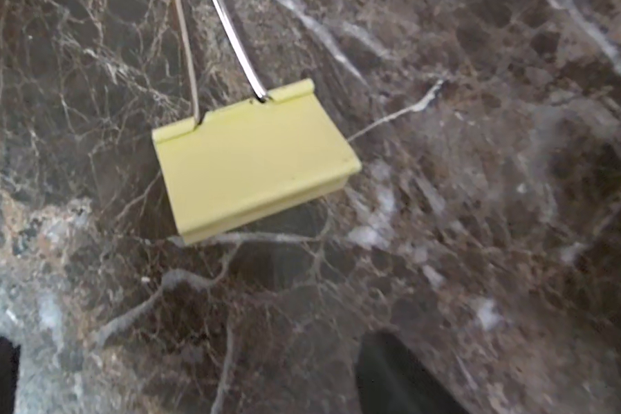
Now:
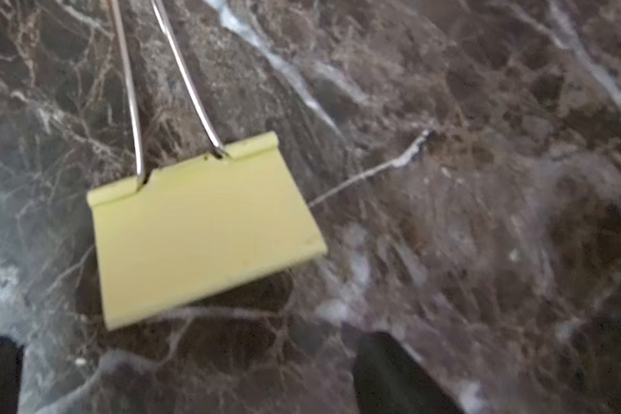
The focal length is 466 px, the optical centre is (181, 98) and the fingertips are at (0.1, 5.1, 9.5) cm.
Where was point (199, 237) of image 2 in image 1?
[251, 163]
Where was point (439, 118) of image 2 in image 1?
[451, 69]
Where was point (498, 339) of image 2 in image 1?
[509, 261]
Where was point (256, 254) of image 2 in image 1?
[301, 173]
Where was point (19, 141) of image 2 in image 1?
[91, 91]
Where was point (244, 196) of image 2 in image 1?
[287, 132]
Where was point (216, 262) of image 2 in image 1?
[267, 181]
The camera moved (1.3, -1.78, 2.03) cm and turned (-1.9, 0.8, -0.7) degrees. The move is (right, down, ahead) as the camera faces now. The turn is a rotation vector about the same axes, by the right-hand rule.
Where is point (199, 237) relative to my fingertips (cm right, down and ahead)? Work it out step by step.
Same point in image 1: (251, 163)
Lens distortion: small
Corrected for the turn = (251, 163) rotated by (1.9, -0.8, 0.7) degrees = (243, 148)
Parallax in y = 148 − 237 = -89 px
Pixels from centre = 148 − 98 = 50 px
Depth = (focal length × move down − pixels from centre × move ahead) / parallax = (466 × (-1.78) − 50 × 2.03) / (-89) = (-829.48 − 101.5) / (-89) = -930.98 / (-89) = 10.5 cm
Right of the camera ≈ 0.4 cm
Down from the camera ≈ 2.9 cm
From the fingertips = (right, down, depth) − fingertips = (0.4, 2.9, 10.5) − (0.1, 5.1, 9.5) = (0.3, -2.2, 1.0) cm
Would the fingertips close on that exact spot? no
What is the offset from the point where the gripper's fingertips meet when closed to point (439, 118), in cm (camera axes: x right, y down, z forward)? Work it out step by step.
Same point in image 1: (451, 69)
Lens distortion: small
Corrected for the turn = (451, 69) rotated by (1.9, -0.8, 0.7) degrees = (443, 57)
Parallax in y = 57 − 118 = -61 px
Pixels from centre = 57 − 98 = -41 px
Depth = (focal length × move down − pixels from centre × move ahead) / parallax = (466 × (-1.78) − (-41) × 2.03) / (-61) = (-829.48 − (-83.23)) / (-61) = -746.25 / (-61) = 12.2 cm
Right of the camera = (x − centre x) × depth / focal length = (439 − 181) × 12.2 / 466 = 6.8 cm
Down from the camera = (y − centre y) × depth / focal length = (118 − 98) × 12.2 / 466 = 0.5 cm
From the fingertips = (right, down, depth) − fingertips = (6.8, 0.5, 12.2) − (0.1, 5.1, 9.5) = (6.7, -4.6, 2.7) cm
Would the fingertips close on that exact spot? no
